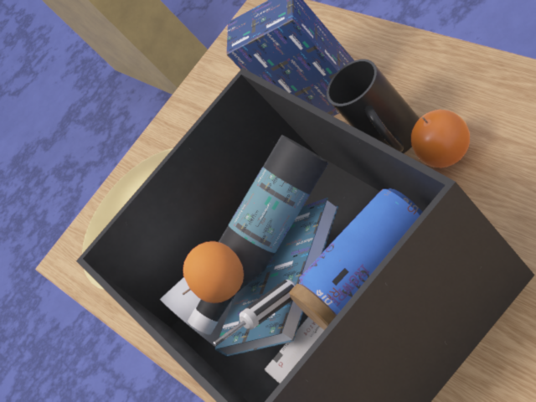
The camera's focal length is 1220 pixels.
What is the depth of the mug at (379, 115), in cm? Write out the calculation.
True size ~ 12.4 cm
Opposite edges: (341, 69), (408, 150)
Size in pixels = sqrt((408 - 341)**2 + (150 - 69)**2) = 105 px
Distance from the camera = focal length * true size / size in pixels = 1220 * 12.4 / 105 = 144.1 cm
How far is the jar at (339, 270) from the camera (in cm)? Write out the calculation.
True size ~ 15.5 cm
Opposite edges: (305, 312), (403, 194)
Size in pixels = sqrt((403 - 305)**2 + (312 - 194)**2) = 153 px
Distance from the camera = focal length * true size / size in pixels = 1220 * 15.5 / 153 = 123.6 cm
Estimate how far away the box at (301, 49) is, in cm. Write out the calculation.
True size ~ 14.4 cm
Opposite edges: (237, 17), (340, 69)
Size in pixels = sqrt((340 - 237)**2 + (69 - 17)**2) = 115 px
Distance from the camera = focal length * true size / size in pixels = 1220 * 14.4 / 115 = 152.8 cm
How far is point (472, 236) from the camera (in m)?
1.172
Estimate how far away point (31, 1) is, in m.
3.962
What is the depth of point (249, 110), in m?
1.466
